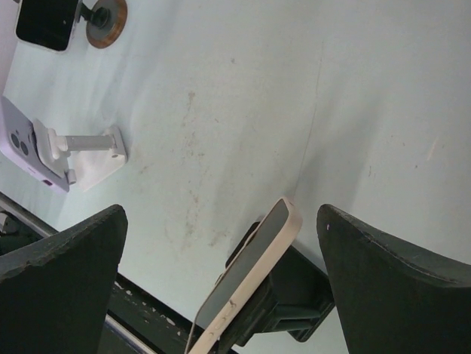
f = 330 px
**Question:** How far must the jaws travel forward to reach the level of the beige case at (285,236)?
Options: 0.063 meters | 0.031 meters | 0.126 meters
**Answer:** 0.031 meters

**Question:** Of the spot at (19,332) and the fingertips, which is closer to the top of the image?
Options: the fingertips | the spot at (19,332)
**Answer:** the fingertips

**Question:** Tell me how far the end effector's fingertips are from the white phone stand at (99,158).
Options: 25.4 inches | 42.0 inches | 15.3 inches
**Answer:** 15.3 inches

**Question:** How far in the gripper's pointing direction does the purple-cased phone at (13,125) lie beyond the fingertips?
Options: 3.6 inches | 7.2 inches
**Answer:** 7.2 inches

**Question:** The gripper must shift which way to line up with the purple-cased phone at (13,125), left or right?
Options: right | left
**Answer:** left

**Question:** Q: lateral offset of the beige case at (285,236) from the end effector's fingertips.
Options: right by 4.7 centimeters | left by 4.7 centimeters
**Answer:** right by 4.7 centimeters

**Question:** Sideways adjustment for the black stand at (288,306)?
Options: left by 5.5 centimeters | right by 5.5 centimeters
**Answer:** right by 5.5 centimeters

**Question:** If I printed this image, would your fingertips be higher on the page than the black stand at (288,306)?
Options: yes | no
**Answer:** yes

